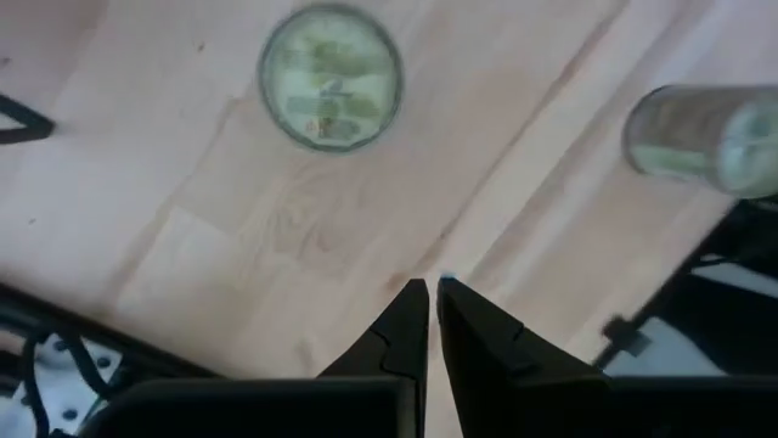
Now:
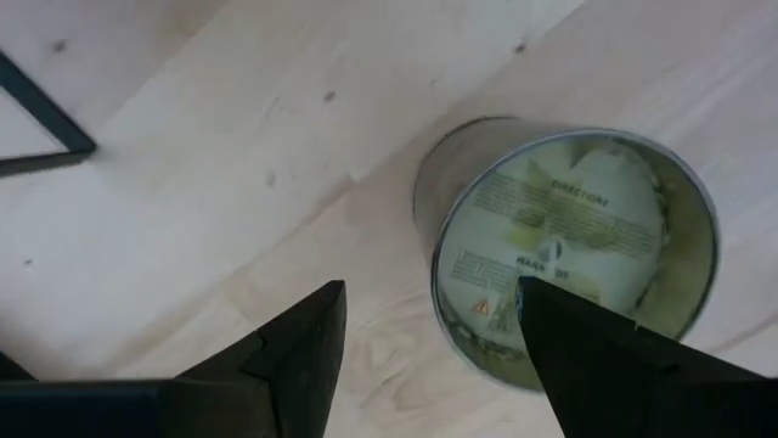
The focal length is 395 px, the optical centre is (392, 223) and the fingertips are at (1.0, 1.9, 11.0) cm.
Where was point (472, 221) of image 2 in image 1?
[286, 79]
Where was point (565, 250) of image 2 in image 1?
[344, 80]
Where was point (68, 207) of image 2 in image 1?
[47, 172]
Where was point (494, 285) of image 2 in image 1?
[312, 112]
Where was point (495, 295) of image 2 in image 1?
[315, 117]
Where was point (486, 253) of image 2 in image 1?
[301, 95]
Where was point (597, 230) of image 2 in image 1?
[356, 64]
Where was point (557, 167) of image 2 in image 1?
[318, 35]
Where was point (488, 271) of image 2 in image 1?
[306, 105]
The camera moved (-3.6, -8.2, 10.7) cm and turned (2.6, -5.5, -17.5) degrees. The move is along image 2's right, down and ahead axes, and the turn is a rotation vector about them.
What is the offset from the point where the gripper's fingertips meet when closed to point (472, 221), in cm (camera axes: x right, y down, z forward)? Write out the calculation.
Same point in image 1: (286, 79)
Lens distortion: small
With the camera's turn undone = (286, 79) rotated by (-2.6, 5.5, 17.5) degrees = (370, 82)
Shift in y = 82 − 221 = -139 px
Pixels from centre = 82 − 223 = -141 px
Depth = (focal length × move down − pixels from centre × move ahead) / shift = (395 × (-8.2) − (-141) × 10.7) / (-139) = (-3239 − (-1508.7)) / (-139) = -1730.3 / (-139) = 12.4 cm
Right of the camera = (x − centre x) × depth / focal length = (472 − 392) × 12.4 / 395 = 2.5 cm
Down from the camera = (y − centre y) × depth / focal length = (221 − 223) × 12.4 / 395 = -0.1 cm
Offset = (right, down, depth) − fingertips = (2.5, -0.1, 12.4) − (1.0, 1.9, 11.0) = (1.5, -2.0, 1.4) cm
Between the fingers? no
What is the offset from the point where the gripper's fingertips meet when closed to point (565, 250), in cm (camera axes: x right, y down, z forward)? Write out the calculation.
Same point in image 1: (344, 80)
Lens distortion: small
With the camera's turn undone = (344, 80) rotated by (-2.6, 5.5, 17.5) degrees = (424, 98)
Shift in y = 98 − 250 = -152 px
Pixels from centre = 98 − 223 = -125 px
Depth = (focal length × move down − pixels from centre × move ahead) / shift = (395 × (-8.2) − (-125) × 10.7) / (-152) = (-3239 − (-1337.5)) / (-152) = -1901.5 / (-152) = 12.5 cm
Right of the camera = (x − centre x) × depth / focal length = (565 − 392) × 12.5 / 395 = 5.5 cm
Down from the camera = (y − centre y) × depth / focal length = (250 − 223) × 12.5 / 395 = 0.9 cm
Offset = (right, down, depth) − fingertips = (5.5, 0.9, 12.5) − (1.0, 1.9, 11.0) = (4.5, -1.0, 1.5) cm
Between the fingers? no
